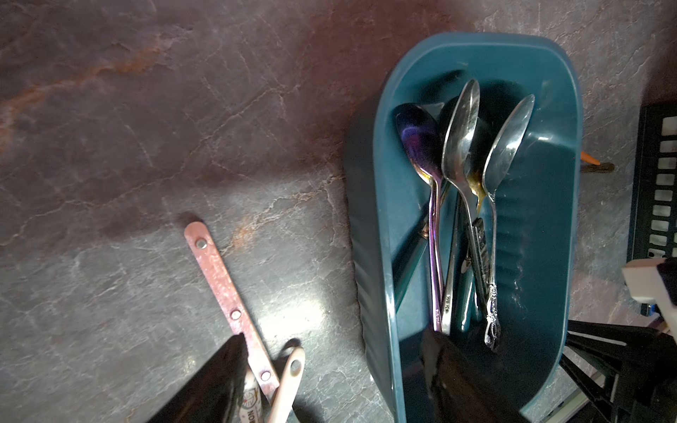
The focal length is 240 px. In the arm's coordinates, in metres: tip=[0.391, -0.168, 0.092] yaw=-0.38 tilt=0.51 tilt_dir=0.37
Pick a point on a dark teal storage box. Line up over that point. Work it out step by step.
Dark teal storage box: pixel (518, 65)
Where the gripper would land: (293, 273)
Error right in the image ≈ 0.132 m
Error up in the image ≈ 0.126 m
Image right, in the arm's axes = (cos(yaw), sin(yaw)) = (cos(-0.38), sin(-0.38)) = (0.929, -0.371)
Image up, in the arm's axes = (-sin(yaw), cos(yaw)) = (0.371, 0.929)
Move = error right · image right + error up · image up = 0.132 · (0.929, -0.371) + 0.126 · (0.371, 0.929) = (0.169, 0.068) m
Target = tip + move = (0.391, -0.168) + (0.169, 0.068) = (0.560, -0.100) m
Distance to move = √(0.169² + 0.068²) = 0.182 m
Lined up already (within 0.02 m)? 0.182 ≥ 0.02, so no
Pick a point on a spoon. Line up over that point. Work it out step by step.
Spoon: pixel (414, 122)
Where the gripper would land: (293, 273)
Error right in the image ≈ 0.089 m
Error up in the image ≈ 0.099 m
Image right, in the arm's axes = (cos(yaw), sin(yaw)) = (cos(-0.38), sin(-0.38)) = (0.929, -0.371)
Image up, in the arm's axes = (-sin(yaw), cos(yaw)) = (0.371, 0.929)
Move = error right · image right + error up · image up = 0.089 · (0.929, -0.371) + 0.099 · (0.371, 0.929) = (0.119, 0.059) m
Target = tip + move = (0.391, -0.168) + (0.119, 0.059) = (0.510, -0.109) m
Distance to move = √(0.119² + 0.059²) = 0.133 m
Lined up already (within 0.02 m)? 0.133 ≥ 0.02, so no
